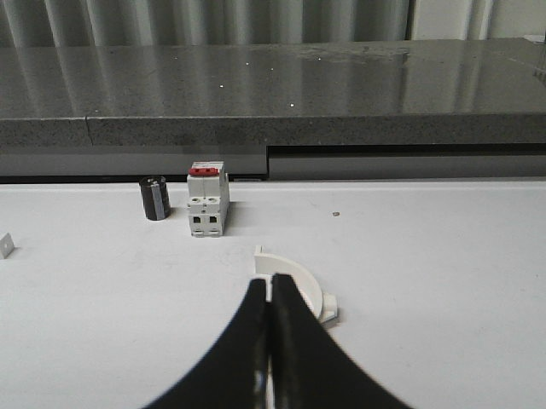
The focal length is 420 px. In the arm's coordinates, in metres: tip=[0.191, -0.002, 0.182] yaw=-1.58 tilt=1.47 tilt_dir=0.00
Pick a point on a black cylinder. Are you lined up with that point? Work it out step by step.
Black cylinder: at (154, 192)
Where the gripper would land if it went straight down: below the image
Error right in the image: about -0.146 m
Error up in the image: about 0.342 m
Image right, in the arm's axes = (cos(yaw), sin(yaw)) = (cos(-1.58), sin(-1.58)) = (-0.009, -1.000)
Image up, in the arm's axes = (-sin(yaw), cos(yaw)) = (1.000, -0.009)
Move = error right * image right + error up * image up = -0.146 * (-0.009, -1.000) + 0.342 * (1.000, -0.009) = (0.343, 0.143) m
New position = tip + move = (0.191, -0.002) + (0.343, 0.143) = (0.534, 0.141) m
Distance to move = sqrt(0.343^2 + 0.143^2) = 0.372 m
Lined up (within 0.02 m)? 0.372 >= 0.02, so no
